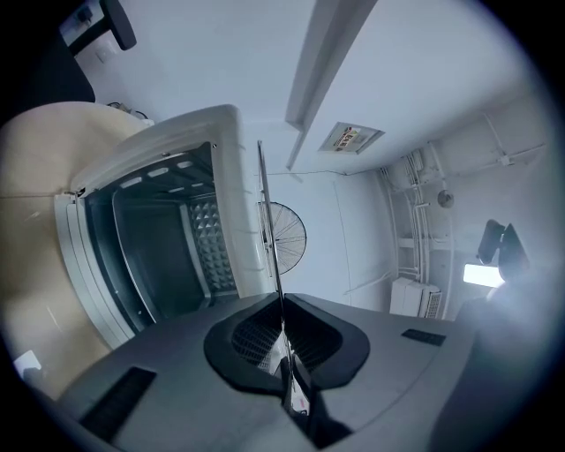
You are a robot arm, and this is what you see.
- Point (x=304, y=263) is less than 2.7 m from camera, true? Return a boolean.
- true
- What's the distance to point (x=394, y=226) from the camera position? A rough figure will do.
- approximately 1.9 m
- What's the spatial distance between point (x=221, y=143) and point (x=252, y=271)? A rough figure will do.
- approximately 0.1 m
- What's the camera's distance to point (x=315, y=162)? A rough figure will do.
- approximately 1.5 m
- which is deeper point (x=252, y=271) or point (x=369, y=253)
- point (x=369, y=253)
